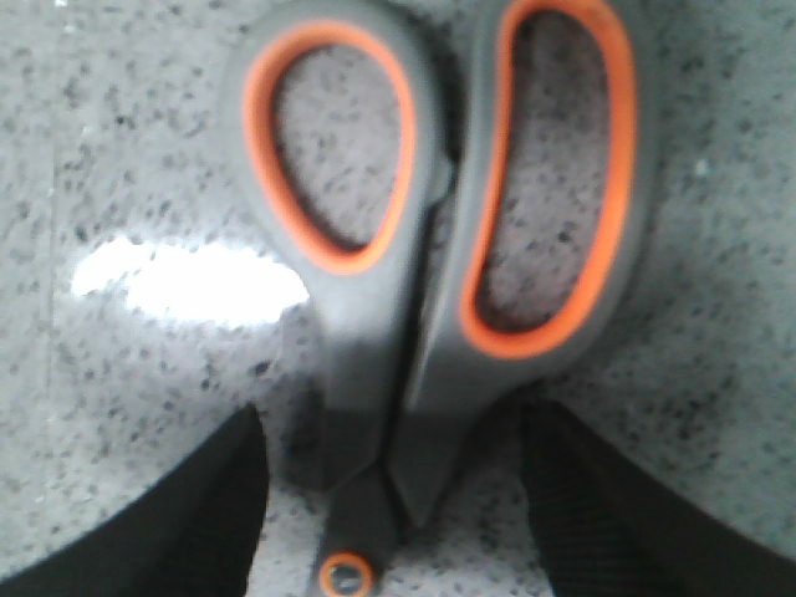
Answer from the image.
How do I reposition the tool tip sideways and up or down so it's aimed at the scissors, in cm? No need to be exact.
0 centimeters to the right; 1 centimeter up
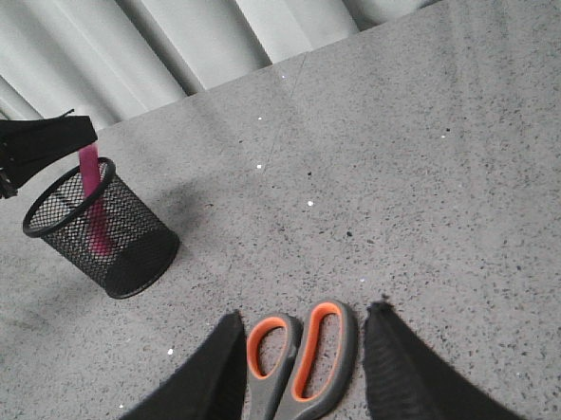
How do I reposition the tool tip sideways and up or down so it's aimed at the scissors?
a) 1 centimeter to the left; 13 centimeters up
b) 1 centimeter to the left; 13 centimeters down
b
